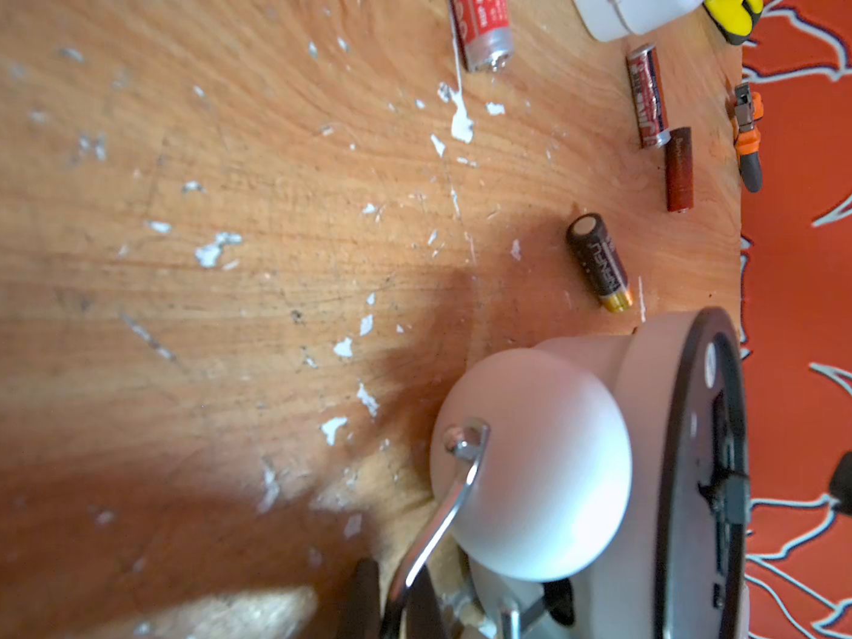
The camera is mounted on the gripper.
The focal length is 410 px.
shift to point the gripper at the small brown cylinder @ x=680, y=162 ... 180 millimeters to the right / 71 millimeters up.
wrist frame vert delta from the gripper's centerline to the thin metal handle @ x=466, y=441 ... 31 millimeters up.
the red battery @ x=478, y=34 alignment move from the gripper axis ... 21 millimeters to the right / 111 millimeters up.
